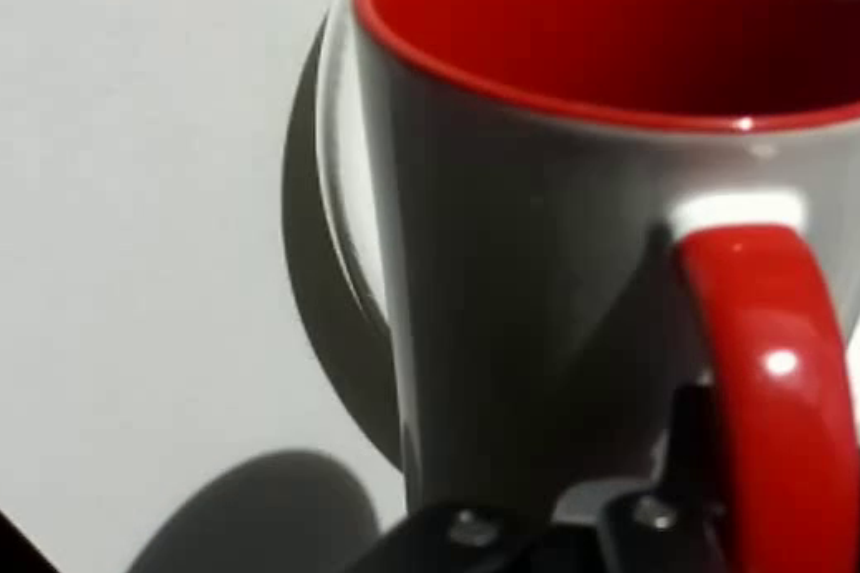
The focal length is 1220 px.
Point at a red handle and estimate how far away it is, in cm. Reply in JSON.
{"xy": [794, 489], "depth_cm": 12.8}
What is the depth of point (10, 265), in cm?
32.2
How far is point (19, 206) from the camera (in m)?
0.317
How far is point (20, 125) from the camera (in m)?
0.309
